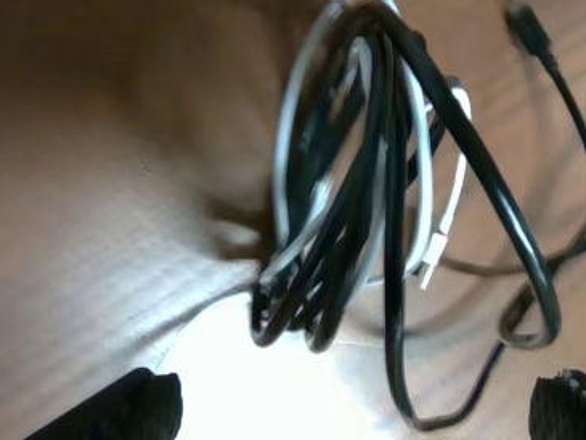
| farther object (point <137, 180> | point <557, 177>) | point <557, 177> |
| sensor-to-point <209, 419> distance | 20.7 cm |
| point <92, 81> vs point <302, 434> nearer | point <92, 81> |
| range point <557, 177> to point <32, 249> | 22.9 cm |
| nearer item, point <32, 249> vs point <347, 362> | point <32, 249> |
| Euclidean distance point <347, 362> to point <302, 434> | 3.5 cm |
